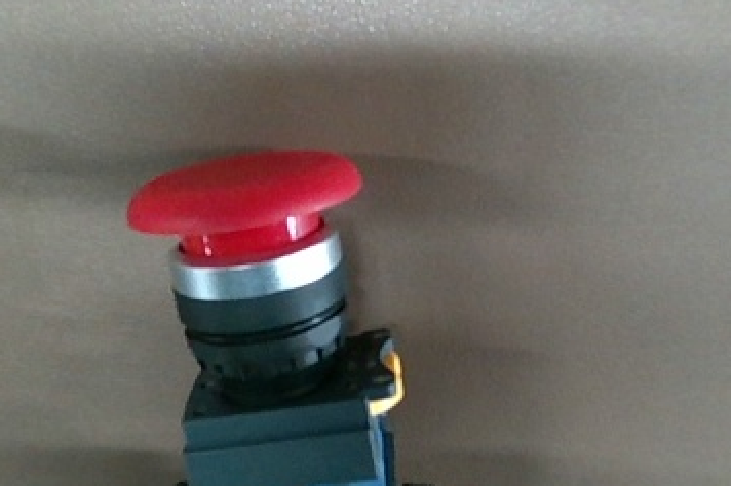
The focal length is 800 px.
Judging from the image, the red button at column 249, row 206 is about 35 millimetres long.
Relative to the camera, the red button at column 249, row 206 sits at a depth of 122 millimetres.
